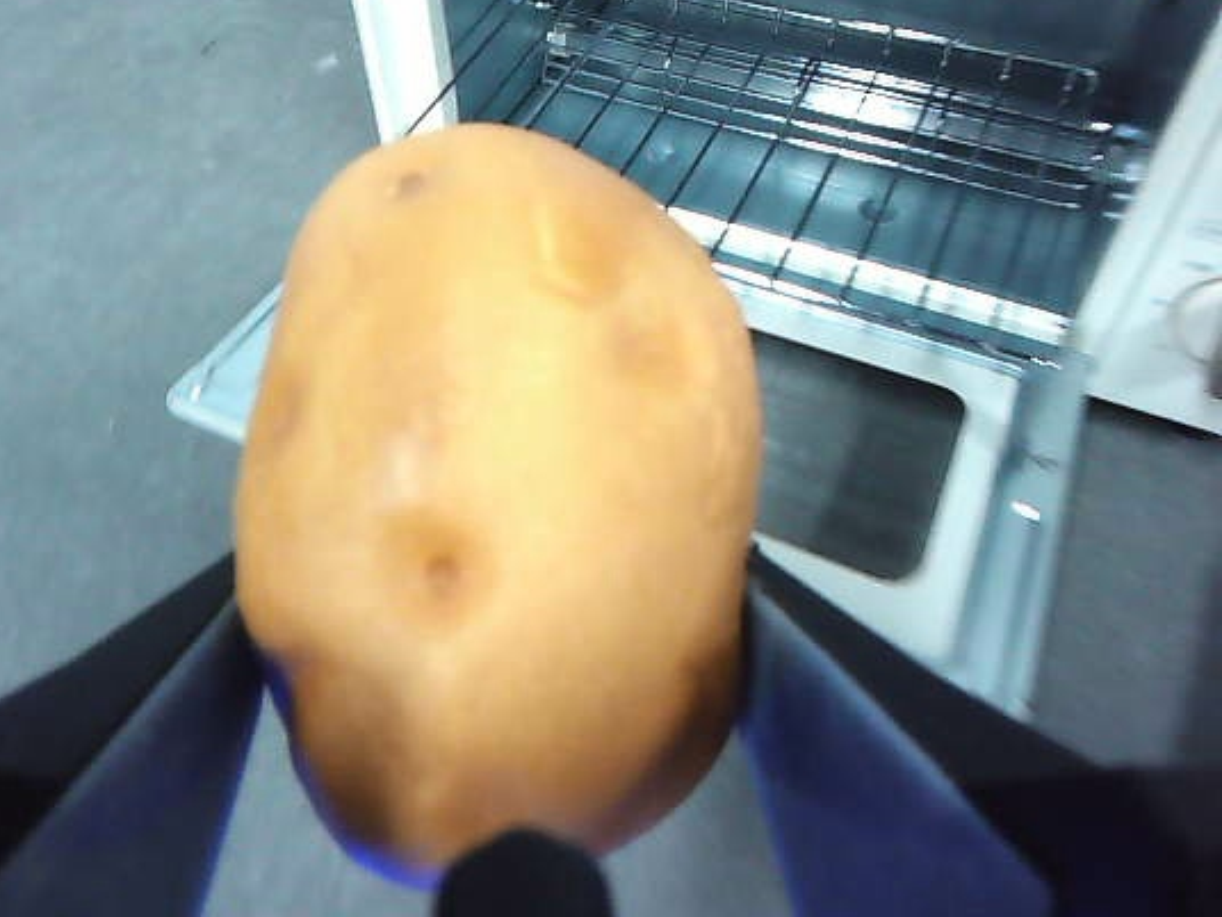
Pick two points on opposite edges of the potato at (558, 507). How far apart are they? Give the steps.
True size ~ 5.2 cm
Edge pixels: (239, 479), (750, 525)
Size in the image = sqrt((750 - 239)**2 + (525 - 479)**2) = 513 px
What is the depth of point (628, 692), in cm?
9.4
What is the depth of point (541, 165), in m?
0.11
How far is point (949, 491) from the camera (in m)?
0.34
